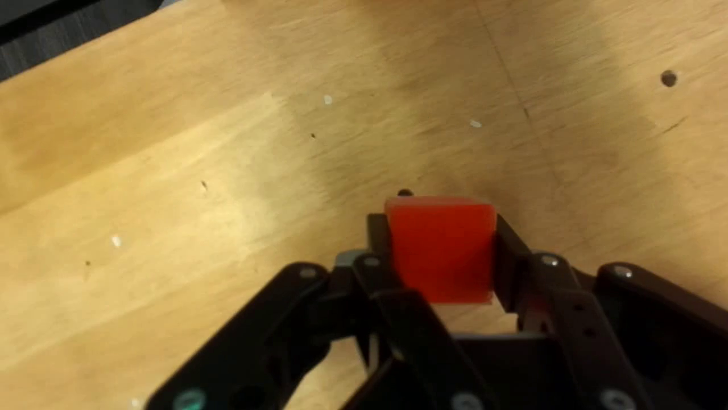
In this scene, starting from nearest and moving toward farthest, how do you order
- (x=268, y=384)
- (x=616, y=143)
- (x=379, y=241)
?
1. (x=268, y=384)
2. (x=379, y=241)
3. (x=616, y=143)

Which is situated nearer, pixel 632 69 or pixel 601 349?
pixel 601 349

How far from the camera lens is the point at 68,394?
0.231 metres

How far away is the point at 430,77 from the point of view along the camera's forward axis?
232mm

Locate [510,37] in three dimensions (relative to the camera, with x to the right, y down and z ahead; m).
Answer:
(0.080, -0.094, 0.232)

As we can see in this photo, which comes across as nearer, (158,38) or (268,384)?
(268,384)

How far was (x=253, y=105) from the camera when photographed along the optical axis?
233 millimetres

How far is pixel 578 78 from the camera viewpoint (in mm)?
231

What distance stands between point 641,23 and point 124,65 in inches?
11.38

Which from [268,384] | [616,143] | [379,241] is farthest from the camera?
[616,143]

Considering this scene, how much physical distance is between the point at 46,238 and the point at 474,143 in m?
0.243

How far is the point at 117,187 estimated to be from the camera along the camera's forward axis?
9.14 inches

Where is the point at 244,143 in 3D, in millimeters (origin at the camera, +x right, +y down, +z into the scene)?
(-68, -36, 232)

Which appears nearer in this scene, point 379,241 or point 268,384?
point 268,384

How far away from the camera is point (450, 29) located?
233 millimetres

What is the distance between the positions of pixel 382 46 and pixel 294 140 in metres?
0.072

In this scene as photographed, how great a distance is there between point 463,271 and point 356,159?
0.337 feet

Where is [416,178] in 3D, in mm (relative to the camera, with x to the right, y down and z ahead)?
(28, -16, 231)

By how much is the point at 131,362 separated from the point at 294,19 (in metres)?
0.211

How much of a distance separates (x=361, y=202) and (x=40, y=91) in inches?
7.47

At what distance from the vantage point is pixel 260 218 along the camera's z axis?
231mm

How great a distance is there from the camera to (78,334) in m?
0.231

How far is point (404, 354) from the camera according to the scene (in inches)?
3.21
